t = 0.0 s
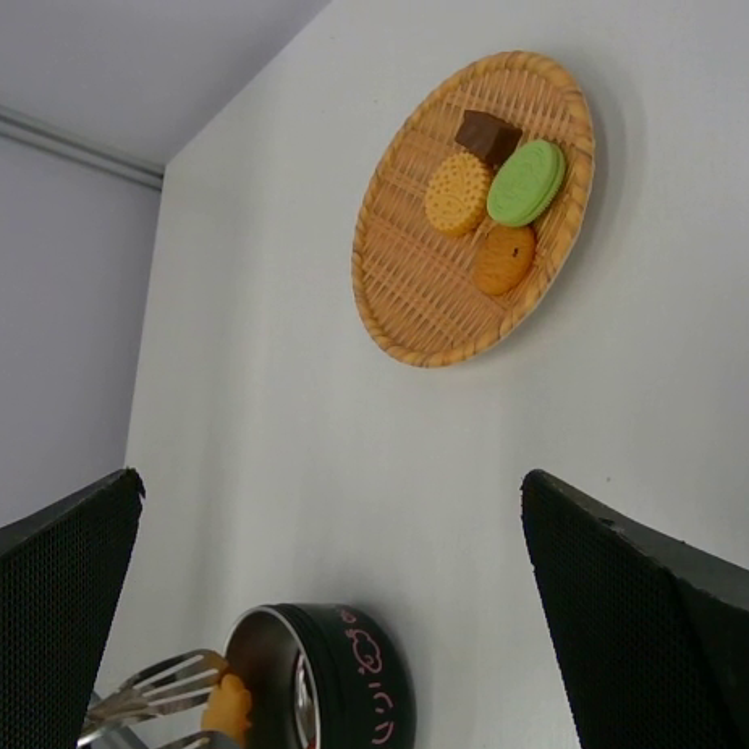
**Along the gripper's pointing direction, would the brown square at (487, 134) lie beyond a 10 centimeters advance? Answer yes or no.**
Yes

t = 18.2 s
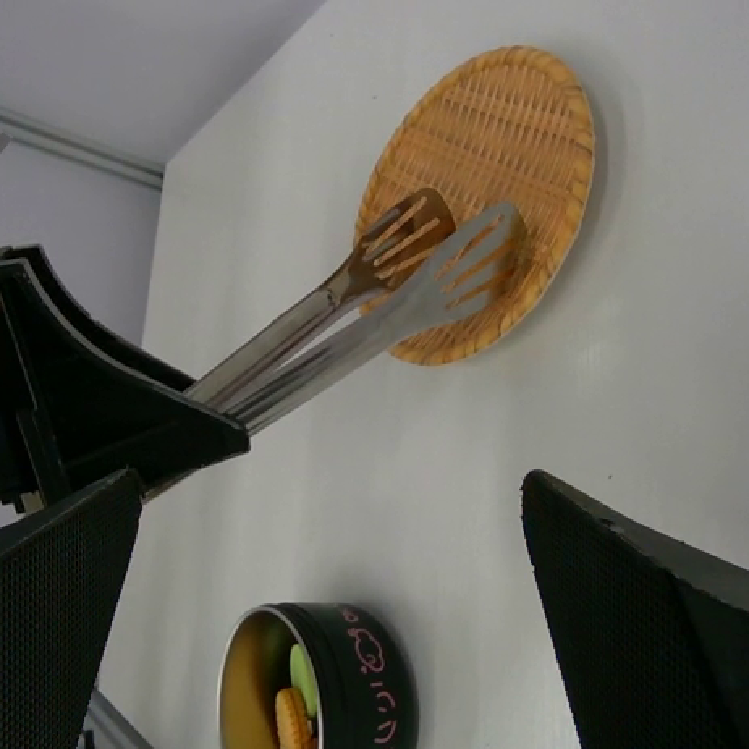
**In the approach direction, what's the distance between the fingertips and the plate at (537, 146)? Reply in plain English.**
Approximately 22.0 centimeters.

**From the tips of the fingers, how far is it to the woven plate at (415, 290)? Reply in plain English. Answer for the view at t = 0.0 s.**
Estimated at 25.7 centimeters.

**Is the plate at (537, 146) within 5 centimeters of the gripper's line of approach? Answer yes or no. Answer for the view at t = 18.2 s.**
No

